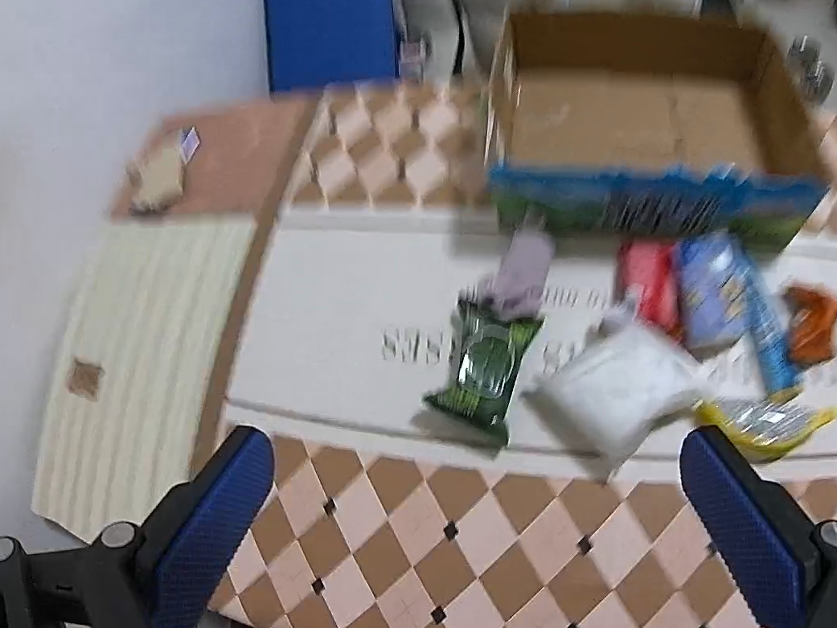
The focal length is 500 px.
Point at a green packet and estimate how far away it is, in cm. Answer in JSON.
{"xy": [491, 345], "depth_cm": 44.1}
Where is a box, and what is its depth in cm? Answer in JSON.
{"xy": [625, 123], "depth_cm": 55.2}
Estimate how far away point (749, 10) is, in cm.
159.4
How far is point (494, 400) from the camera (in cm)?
41.5
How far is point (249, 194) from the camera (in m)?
0.598
